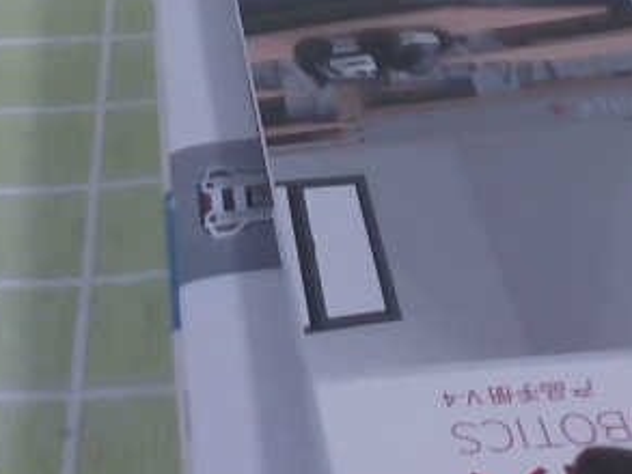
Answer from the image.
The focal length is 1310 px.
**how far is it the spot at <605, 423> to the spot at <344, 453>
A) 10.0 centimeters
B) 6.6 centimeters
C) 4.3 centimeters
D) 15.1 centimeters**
C) 4.3 centimeters

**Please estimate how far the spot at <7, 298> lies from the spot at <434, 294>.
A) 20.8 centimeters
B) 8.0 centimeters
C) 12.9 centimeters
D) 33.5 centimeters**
C) 12.9 centimeters

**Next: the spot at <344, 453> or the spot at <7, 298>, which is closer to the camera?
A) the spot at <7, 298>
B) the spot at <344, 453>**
B) the spot at <344, 453>

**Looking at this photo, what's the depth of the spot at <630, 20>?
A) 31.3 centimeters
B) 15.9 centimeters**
A) 31.3 centimeters

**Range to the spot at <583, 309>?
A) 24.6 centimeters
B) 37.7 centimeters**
A) 24.6 centimeters

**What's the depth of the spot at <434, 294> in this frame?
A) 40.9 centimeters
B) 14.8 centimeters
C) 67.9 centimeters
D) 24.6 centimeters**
D) 24.6 centimeters

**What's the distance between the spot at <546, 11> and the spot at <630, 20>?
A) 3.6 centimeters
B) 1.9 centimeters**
B) 1.9 centimeters

